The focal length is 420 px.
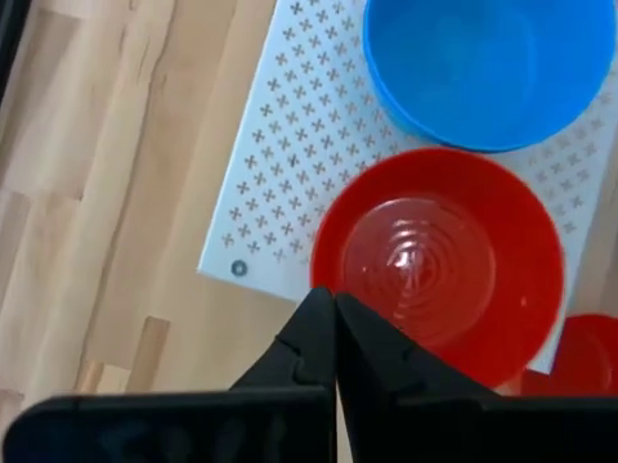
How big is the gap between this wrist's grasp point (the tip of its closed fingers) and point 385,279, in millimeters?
123

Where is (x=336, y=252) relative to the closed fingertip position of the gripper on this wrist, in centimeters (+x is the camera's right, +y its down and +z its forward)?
(0.7, -0.9, 11.0)

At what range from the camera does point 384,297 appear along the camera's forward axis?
0.228 meters

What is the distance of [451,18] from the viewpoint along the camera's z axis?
0.238 metres

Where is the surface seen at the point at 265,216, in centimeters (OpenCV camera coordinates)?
(-2.5, -0.9, 24.5)

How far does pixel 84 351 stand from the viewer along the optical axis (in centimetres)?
37.3

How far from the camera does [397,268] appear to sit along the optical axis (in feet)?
0.748

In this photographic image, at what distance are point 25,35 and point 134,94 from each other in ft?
0.380

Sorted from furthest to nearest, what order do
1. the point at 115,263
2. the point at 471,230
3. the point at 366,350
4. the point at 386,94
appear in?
1. the point at 115,263
2. the point at 471,230
3. the point at 386,94
4. the point at 366,350

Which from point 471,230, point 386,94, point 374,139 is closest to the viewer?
point 386,94

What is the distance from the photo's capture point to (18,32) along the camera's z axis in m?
0.374

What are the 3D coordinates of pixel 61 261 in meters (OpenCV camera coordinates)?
(-0.227, 0.028, 0.374)

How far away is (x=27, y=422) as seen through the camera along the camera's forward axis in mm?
35

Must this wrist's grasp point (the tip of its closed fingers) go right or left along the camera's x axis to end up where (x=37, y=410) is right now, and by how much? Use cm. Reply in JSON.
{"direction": "left", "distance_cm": 3.1}

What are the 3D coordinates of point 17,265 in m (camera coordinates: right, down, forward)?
(-0.268, 0.031, 0.373)

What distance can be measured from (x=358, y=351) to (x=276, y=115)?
19.5 cm

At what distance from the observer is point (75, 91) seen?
1.238 ft

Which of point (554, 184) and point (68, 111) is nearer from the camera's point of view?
point (554, 184)

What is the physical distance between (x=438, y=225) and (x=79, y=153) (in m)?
0.325

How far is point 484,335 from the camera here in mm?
219

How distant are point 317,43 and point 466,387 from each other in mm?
232

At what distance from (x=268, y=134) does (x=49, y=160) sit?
0.822 feet

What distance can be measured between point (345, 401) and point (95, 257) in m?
0.351

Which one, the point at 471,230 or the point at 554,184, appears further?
the point at 554,184

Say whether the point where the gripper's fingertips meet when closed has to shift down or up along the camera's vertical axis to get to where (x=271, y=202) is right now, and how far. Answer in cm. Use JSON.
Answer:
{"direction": "up", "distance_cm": 3.7}

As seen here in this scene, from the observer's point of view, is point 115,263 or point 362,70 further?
point 115,263

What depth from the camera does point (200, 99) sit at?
0.380 meters
